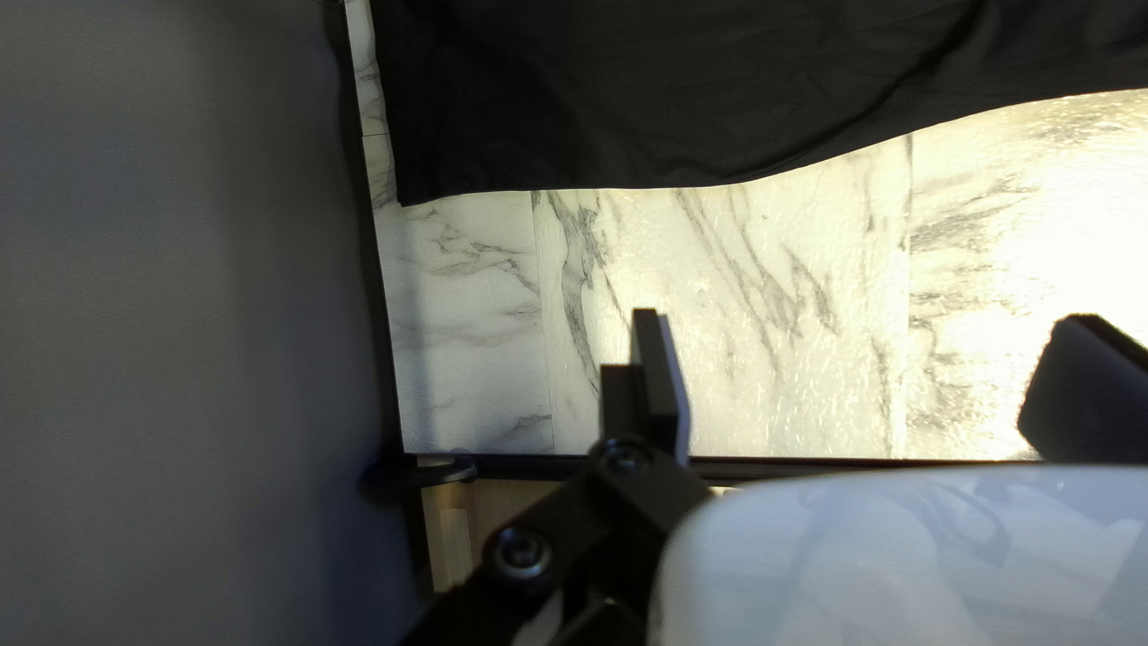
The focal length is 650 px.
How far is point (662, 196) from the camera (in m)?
0.545
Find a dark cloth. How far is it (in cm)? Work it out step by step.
Pixel: (552, 93)
Edge pixels: (386, 101), (1023, 101)
Size in the image = 1023 − 386 = 637 px
Actual size ≈ 50.7 cm
Distance = focal length × actual size ÷ size in the image = 650 × 50.7 ÷ 637 = 51.7 cm
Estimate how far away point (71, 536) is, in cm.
36.8
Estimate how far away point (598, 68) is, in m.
0.533
